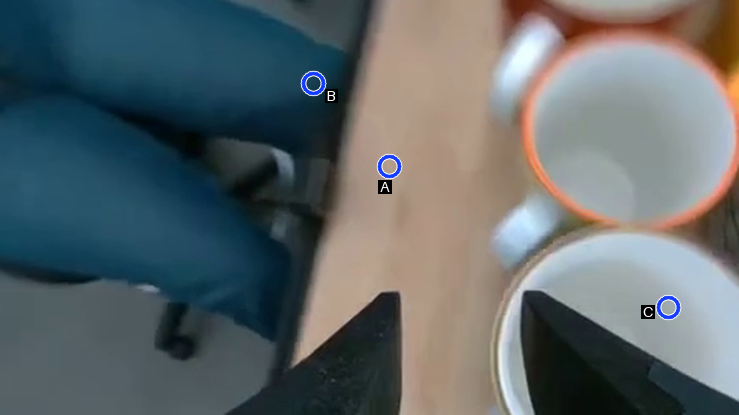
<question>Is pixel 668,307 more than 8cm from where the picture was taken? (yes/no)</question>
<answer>Yes</answer>
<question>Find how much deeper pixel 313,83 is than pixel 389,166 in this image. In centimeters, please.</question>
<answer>It's 9.2cm farther away.</answer>
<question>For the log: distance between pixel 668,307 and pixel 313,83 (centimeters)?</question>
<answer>Roughly 44.9cm.</answer>
